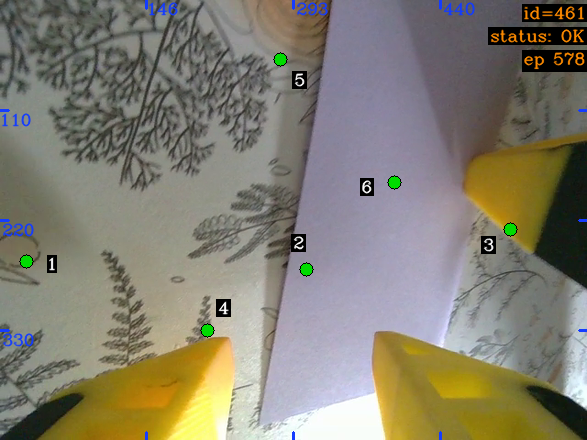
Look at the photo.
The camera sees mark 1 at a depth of 72 millimeters.
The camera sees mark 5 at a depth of 91 millimeters.
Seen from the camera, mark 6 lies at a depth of 126 millimeters.
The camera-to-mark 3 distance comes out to 123 millimeters.
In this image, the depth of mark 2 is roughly 114 millimeters.
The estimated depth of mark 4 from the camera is 100 millimeters.
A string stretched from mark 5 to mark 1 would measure 73 millimeters.
